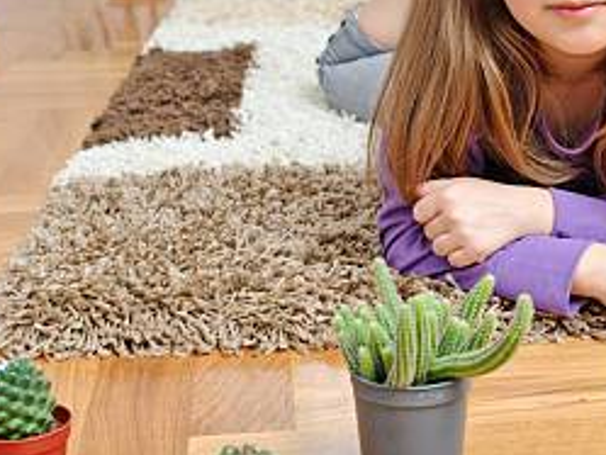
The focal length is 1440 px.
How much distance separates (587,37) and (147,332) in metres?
0.44

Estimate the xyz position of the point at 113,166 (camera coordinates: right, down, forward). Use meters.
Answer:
(-0.22, -0.07, 1.73)

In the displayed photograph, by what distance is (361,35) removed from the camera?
1889 millimetres

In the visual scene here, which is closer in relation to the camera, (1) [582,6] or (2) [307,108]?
(1) [582,6]

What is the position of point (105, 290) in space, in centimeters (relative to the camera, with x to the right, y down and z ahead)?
(-17, 6, 131)

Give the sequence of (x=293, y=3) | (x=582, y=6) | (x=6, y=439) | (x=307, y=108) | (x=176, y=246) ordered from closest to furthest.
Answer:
(x=6, y=439)
(x=582, y=6)
(x=176, y=246)
(x=307, y=108)
(x=293, y=3)

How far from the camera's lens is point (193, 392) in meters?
1.16

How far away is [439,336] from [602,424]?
7.9 inches

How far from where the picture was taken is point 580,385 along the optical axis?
1.14 m

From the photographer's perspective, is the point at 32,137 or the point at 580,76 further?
the point at 32,137

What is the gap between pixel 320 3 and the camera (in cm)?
277

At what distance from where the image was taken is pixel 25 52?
2.58m

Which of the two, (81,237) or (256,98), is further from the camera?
(256,98)

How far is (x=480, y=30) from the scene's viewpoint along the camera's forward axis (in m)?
1.23

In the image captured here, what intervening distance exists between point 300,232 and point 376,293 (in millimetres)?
171

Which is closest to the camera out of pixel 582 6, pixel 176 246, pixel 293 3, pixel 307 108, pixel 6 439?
pixel 6 439

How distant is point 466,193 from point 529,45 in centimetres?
14

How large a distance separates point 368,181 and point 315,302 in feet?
1.02

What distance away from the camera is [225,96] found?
2045 mm

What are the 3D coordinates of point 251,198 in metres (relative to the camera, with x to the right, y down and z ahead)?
(-0.05, -0.03, 1.56)

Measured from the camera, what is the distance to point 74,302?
4.26 feet

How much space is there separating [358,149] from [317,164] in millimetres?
88

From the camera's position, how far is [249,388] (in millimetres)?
1164
